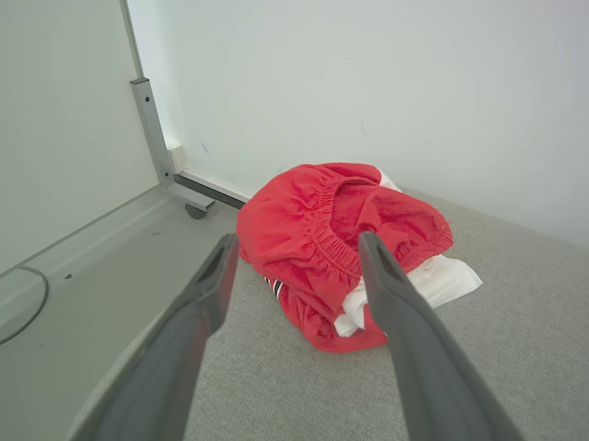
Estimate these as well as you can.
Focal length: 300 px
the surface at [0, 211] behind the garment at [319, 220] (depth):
30.5 centimeters
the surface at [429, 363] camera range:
6.2 centimeters
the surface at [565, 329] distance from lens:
27.8 centimeters
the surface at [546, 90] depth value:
44.4 centimeters
